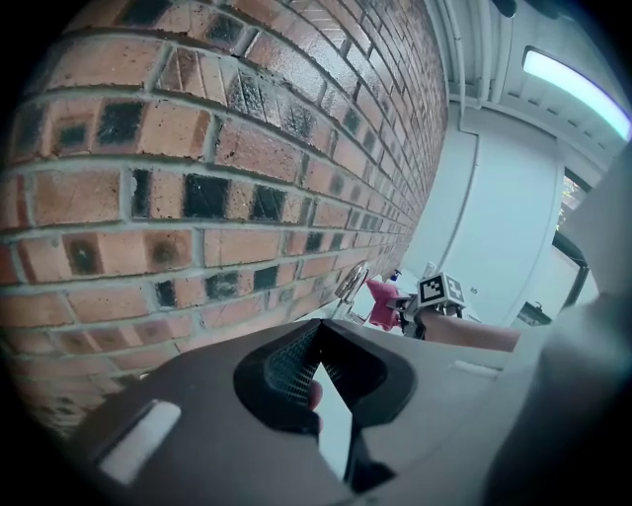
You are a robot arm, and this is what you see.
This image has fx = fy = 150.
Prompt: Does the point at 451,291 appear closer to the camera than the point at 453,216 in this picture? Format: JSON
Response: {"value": true}

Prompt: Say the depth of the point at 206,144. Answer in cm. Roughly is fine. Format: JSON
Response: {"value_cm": 10}

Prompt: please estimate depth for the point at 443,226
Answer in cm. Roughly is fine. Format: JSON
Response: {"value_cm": 116}

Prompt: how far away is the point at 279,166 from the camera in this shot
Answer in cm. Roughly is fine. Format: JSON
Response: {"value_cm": 17}

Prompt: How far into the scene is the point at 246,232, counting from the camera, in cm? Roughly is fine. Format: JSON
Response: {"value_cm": 18}

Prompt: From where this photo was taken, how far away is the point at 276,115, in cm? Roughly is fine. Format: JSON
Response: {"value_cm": 13}

